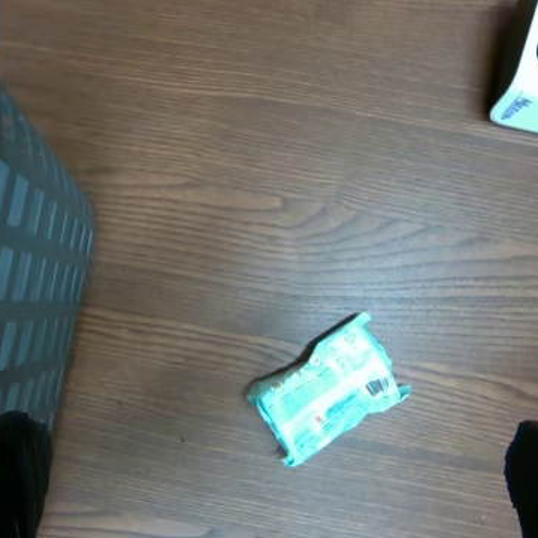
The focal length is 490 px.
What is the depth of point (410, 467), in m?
0.411
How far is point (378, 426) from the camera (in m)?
0.412
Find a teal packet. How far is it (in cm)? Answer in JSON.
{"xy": [313, 401], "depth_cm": 38.3}
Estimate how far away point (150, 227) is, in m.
0.421
